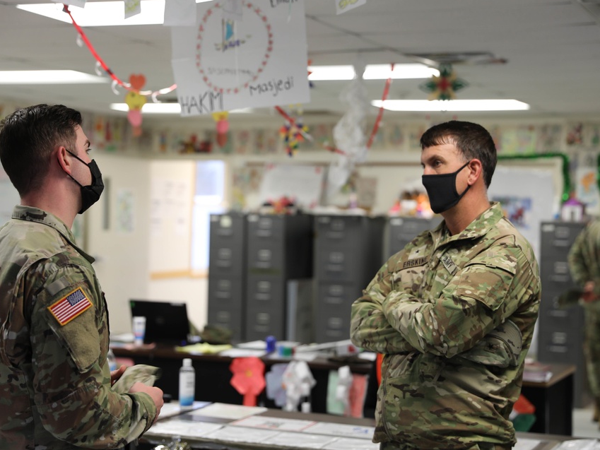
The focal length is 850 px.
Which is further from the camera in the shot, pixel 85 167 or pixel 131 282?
pixel 131 282

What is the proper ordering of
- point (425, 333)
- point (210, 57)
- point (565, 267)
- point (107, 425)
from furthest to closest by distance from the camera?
point (565, 267) > point (210, 57) > point (425, 333) > point (107, 425)

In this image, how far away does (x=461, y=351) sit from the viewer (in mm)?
2398

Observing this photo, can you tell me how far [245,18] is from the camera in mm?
3468

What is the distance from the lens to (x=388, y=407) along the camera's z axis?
254 centimetres

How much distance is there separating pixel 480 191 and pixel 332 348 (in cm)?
300

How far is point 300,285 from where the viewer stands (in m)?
9.03

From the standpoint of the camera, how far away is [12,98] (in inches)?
332

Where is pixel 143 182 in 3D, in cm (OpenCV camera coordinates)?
(-188, -51, 1017)

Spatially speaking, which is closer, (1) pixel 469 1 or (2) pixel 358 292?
(1) pixel 469 1

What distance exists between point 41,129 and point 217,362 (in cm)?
352

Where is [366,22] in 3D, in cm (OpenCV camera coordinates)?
(35, -106, 446)

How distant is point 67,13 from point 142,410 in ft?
8.88

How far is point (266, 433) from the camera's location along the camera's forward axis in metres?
3.44

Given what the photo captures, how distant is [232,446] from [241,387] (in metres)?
1.87

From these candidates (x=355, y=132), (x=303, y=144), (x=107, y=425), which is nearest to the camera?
(x=107, y=425)

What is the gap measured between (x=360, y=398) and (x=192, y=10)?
8.97 feet

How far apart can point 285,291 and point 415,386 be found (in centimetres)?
628

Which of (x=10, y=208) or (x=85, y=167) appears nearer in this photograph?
(x=85, y=167)

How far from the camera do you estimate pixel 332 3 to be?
404 cm

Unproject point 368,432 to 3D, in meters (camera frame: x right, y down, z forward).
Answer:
(0.28, 0.86, 3.53)

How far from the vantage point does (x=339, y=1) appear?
2755 mm

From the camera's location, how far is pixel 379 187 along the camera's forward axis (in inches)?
368
